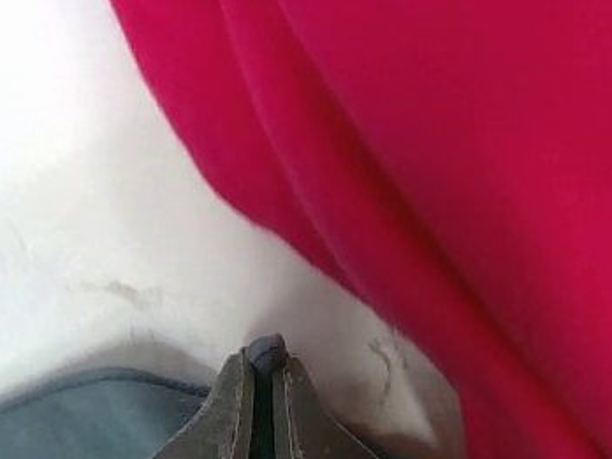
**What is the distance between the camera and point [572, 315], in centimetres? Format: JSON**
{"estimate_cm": 7.2}

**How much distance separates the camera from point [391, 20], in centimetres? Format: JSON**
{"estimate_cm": 7.3}

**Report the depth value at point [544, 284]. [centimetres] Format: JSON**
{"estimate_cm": 7.2}

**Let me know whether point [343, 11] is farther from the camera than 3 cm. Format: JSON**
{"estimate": true}

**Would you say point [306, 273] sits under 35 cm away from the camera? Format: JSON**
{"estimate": true}

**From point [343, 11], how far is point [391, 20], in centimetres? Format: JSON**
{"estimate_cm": 0.5}

